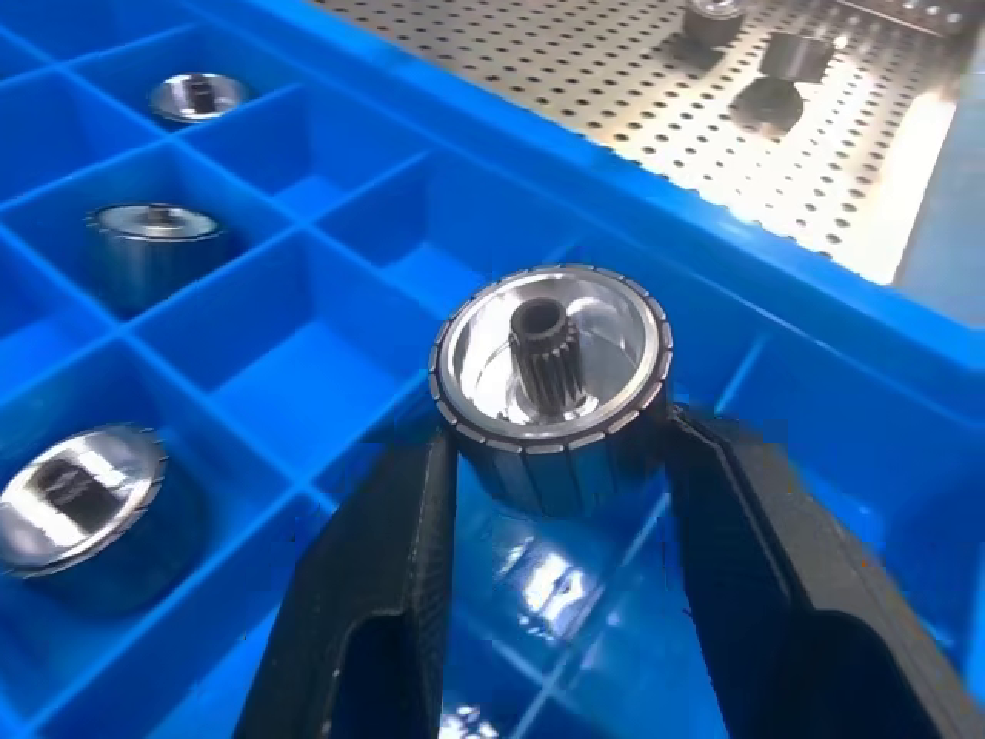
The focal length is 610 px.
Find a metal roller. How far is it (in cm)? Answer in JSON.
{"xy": [548, 368], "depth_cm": 8.9}
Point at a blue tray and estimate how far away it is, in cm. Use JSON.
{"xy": [377, 185], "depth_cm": 17.4}
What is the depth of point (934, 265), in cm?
25.4
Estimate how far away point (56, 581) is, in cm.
11.4
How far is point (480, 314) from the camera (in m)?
0.105
